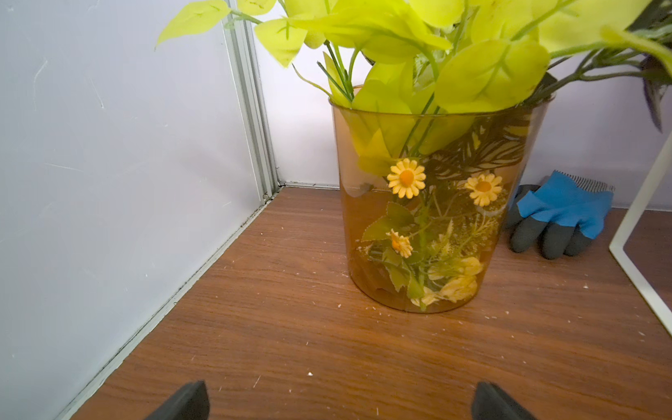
Guess how far the amber cup @ (430, 220) is from the lens. (in m) Number only.

0.209

What's the camera's distance to the blue glove @ (557, 212)? (in m) Number only.

0.340

What depth does the camera see the surface at (575, 190) at? (in m) Number only.

0.377

What depth would a depth sensor at the camera report for the surface at (172, 343)? (in m) Number only.

0.250

Determine whether the surface at (209, 364) or the surface at (182, 319) is closer to the camera.

surface at (209, 364)

Distance of the surface at (209, 149) from the lens? (in m) Number only.

0.398

The surface at (327, 148) is how far from the camera? (in m) Number only.

0.499

